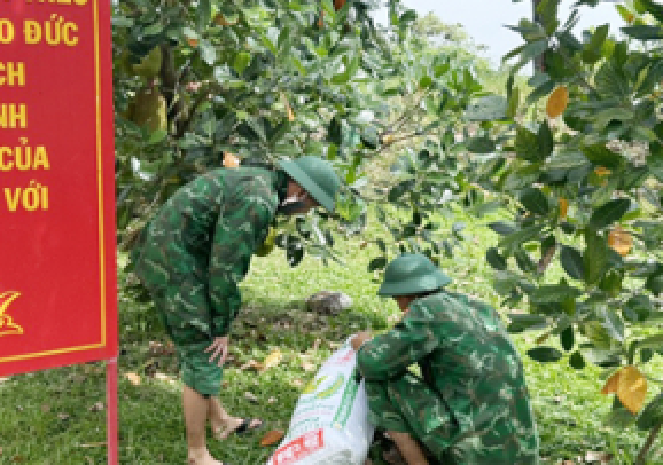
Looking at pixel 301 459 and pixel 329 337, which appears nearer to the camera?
pixel 301 459

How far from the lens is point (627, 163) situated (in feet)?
8.79

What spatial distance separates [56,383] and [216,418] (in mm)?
1145

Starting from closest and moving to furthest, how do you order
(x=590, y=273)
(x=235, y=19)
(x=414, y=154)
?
(x=590, y=273), (x=235, y=19), (x=414, y=154)

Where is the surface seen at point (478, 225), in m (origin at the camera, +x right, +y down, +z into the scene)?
(1.41, -0.07, 8.62)

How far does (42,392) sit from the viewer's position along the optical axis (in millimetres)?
4632

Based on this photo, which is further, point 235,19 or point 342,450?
point 235,19

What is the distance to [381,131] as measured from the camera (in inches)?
212

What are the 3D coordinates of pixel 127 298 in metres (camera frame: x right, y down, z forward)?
(-1.40, 0.45, 6.07)

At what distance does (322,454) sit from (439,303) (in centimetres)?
74

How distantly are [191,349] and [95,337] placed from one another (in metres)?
0.52

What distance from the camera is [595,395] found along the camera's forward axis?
15.3ft

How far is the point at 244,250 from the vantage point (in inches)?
138

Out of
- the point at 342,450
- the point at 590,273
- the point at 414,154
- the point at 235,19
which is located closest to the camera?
the point at 590,273

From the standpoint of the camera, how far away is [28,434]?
4.10 m

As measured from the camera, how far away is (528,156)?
111 inches

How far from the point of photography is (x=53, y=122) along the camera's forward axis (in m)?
3.06

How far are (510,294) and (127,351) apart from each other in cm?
274

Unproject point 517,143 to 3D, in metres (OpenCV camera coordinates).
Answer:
(0.59, -0.28, 2.83)

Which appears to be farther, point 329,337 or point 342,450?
point 329,337

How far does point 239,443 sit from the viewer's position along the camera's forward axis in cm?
402

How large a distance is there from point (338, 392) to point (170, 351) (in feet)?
5.84

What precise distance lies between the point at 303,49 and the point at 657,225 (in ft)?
7.80
